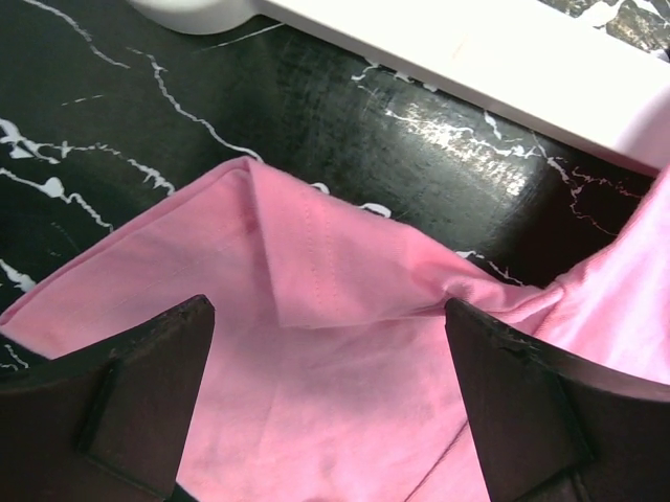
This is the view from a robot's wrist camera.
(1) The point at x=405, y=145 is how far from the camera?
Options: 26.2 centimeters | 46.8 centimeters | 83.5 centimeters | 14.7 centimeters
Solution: 14.7 centimeters
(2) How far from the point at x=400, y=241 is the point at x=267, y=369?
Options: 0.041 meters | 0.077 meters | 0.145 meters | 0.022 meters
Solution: 0.077 meters
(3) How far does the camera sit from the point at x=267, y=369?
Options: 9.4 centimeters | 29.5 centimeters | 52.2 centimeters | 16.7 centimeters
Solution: 16.7 centimeters
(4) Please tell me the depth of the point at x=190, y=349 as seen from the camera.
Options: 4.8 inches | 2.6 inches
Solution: 4.8 inches
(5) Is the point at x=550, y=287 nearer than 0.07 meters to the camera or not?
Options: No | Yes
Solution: No
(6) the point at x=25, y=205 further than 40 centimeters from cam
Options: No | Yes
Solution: No
